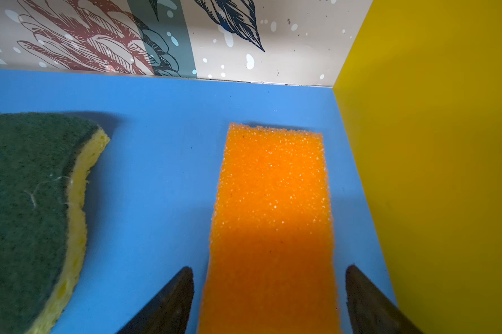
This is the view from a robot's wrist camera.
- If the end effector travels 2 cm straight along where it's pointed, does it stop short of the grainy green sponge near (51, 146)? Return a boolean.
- true
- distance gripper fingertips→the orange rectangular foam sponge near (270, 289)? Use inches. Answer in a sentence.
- From the end effector fingertips to the orange rectangular foam sponge near (270, 289) it is 0.3 in.
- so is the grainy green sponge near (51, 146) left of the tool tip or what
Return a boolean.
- true
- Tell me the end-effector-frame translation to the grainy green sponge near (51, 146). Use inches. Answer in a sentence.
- In the end effector's own frame, reaching the grainy green sponge near (51, 146) takes a move of 4.8 in to the left, 1.9 in up and 1.5 in forward.
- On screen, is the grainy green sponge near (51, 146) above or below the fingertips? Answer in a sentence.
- In the camera image, the grainy green sponge near (51, 146) is above the fingertips.
